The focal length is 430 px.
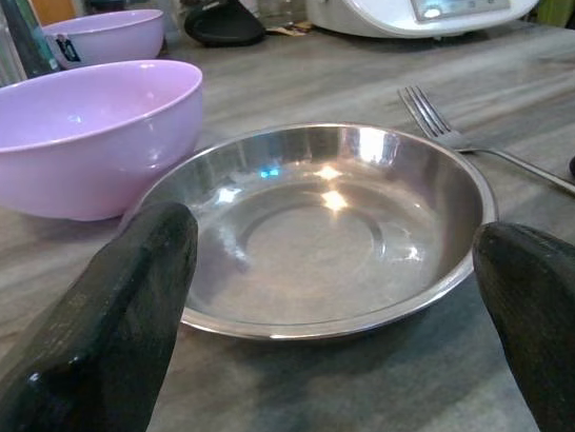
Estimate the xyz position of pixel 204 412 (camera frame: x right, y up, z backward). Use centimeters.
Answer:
(-2.7, -6.4, -14.1)

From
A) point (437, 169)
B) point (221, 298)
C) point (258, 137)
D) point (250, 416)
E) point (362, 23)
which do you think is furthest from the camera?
point (362, 23)

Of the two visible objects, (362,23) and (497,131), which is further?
(362,23)

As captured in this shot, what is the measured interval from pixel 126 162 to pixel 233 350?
103 millimetres

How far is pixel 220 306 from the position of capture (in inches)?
6.99

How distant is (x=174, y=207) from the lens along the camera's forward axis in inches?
3.71

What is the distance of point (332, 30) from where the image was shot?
54.5cm

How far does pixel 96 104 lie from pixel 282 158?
5.54 inches

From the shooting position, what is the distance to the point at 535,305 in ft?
0.237

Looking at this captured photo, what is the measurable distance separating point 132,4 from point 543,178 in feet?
1.729

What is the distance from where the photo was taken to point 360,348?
0.503 feet

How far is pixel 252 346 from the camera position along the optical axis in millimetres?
160

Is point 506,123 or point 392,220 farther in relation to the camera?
point 506,123

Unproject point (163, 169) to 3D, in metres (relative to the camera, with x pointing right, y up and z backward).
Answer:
(-0.063, 0.024, -0.221)

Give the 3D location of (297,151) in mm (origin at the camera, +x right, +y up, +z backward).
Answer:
(6, 37, -244)

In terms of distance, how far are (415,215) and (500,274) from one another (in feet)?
0.400

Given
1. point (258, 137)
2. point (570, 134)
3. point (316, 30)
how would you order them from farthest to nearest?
point (316, 30) > point (570, 134) > point (258, 137)

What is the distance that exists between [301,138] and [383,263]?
0.094 m

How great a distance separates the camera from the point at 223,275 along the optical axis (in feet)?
0.634

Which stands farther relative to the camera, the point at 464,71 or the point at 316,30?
the point at 316,30

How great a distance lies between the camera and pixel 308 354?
0.154 m

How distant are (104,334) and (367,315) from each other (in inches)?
3.29

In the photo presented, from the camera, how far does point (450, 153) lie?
7.93 inches
